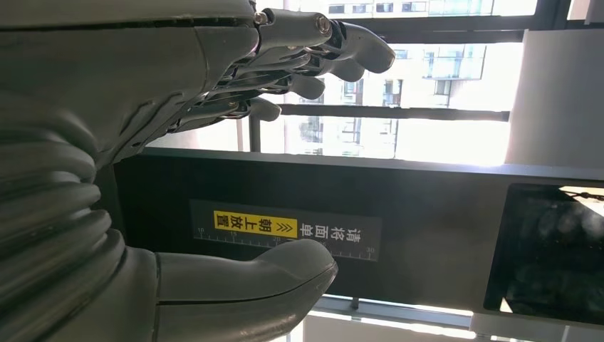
(1) Which object lies further away from the lens, the surface at (531,149) or the surface at (276,202)?
Solution: surface at (531,149)
(2) distance camera the surface at (387,293)
[metres]
Solution: 0.30
(3) How far from the camera would you say the surface at (556,192) is, in metres?
Solution: 0.25
(4) The surface at (387,293) to the surface at (565,56), how far, in metres?
Solution: 1.98
(5) Not the pixel distance, the real one: how far is the surface at (556,192) from the surface at (517,144), in metres?
Solution: 1.76
(6) Need depth of the surface at (584,15) from the camera. [metres]
Solution: 1.56
(7) Please determine how far apart the surface at (584,15) and the surface at (276,202) are. [metres]
Solution: 2.11
